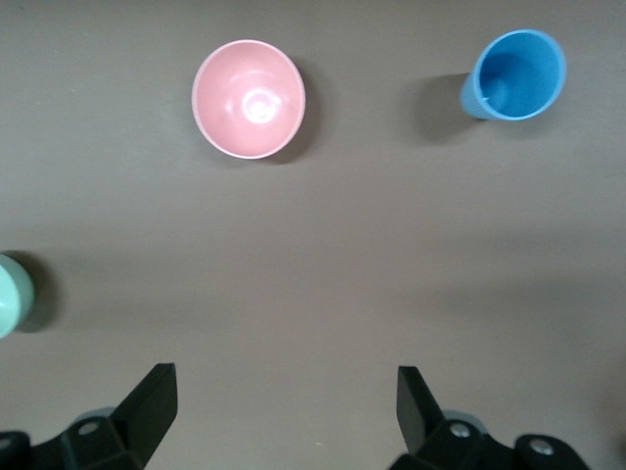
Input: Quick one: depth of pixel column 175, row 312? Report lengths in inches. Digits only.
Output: 22.4
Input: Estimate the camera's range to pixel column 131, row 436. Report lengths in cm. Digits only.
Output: 11.4
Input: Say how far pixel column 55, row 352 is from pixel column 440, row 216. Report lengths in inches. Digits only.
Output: 24.9
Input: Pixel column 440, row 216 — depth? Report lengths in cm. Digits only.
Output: 50.1
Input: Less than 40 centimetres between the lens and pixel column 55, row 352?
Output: No.
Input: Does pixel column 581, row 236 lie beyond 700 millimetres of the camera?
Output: No.
